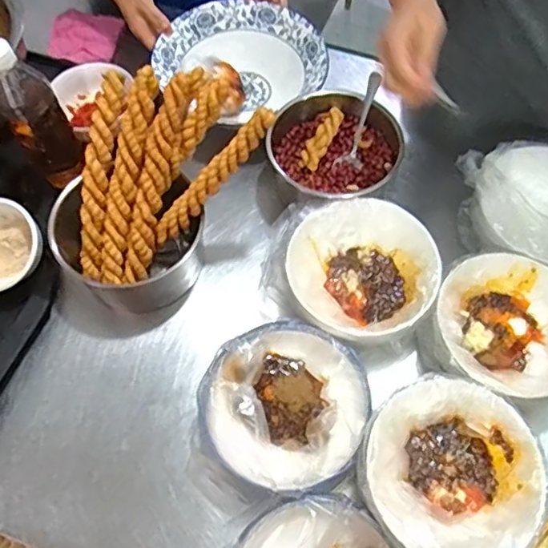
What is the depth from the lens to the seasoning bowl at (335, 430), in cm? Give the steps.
Edge pixels: (283, 319), (283, 495)
Real size across the line of sight ≈ 18.9 cm
Size in pixels = 495 − 319 = 176 px
Focal length ≈ 560 px
Depth = focal length × real size / size in pixels = 560 × 18.9 / 176 = 60.1 cm
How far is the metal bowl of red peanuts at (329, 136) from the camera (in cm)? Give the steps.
Edge pixels: (265, 145), (404, 145)
Real size across the line of sight ≈ 18.7 cm
Size in pixels = 404 − 265 = 139 px
Depth = focal length × real size / size in pixels = 560 × 18.7 / 139 = 75.3 cm
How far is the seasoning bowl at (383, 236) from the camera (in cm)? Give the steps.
Edge pixels: (284, 271), (441, 271)
Real size across the line of sight ≈ 18.8 cm
Size in pixels = 441 − 284 = 157 px
Depth = focal length × real size / size in pixels = 560 × 18.8 / 157 = 67.1 cm
